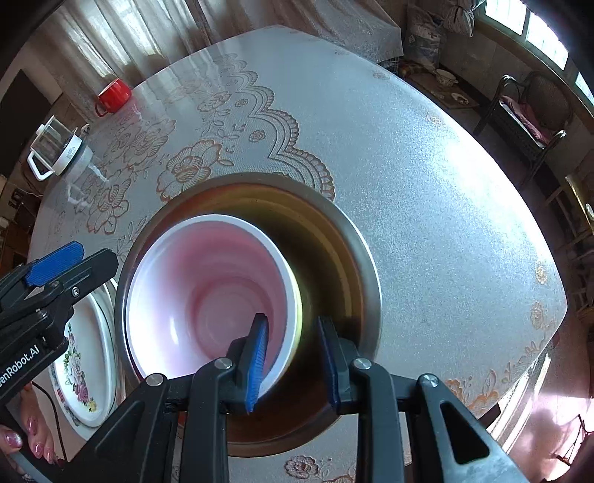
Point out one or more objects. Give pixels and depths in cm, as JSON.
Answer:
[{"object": "basin", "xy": [356, 253], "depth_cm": 11.5}]

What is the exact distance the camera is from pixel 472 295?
0.467ft

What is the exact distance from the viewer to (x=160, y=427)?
0.047 meters

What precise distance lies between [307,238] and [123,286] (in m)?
0.138

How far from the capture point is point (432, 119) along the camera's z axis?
207 mm

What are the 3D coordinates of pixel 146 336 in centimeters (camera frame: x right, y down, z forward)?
(-9.9, 5.2, 12.5)

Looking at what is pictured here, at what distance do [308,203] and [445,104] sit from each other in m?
2.091

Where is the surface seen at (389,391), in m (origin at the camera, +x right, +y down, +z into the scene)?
(0.032, 0.043, 0.060)

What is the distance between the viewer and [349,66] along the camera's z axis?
10.52 inches

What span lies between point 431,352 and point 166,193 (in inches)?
11.95

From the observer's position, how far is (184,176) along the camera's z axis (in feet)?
0.757

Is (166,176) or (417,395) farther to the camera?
(166,176)

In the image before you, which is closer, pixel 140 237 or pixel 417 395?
pixel 417 395

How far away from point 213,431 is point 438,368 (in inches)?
6.32

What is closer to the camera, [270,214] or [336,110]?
[270,214]

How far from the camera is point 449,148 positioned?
19.0 cm

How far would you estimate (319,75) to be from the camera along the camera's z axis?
263mm

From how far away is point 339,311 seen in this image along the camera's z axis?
0.117 m
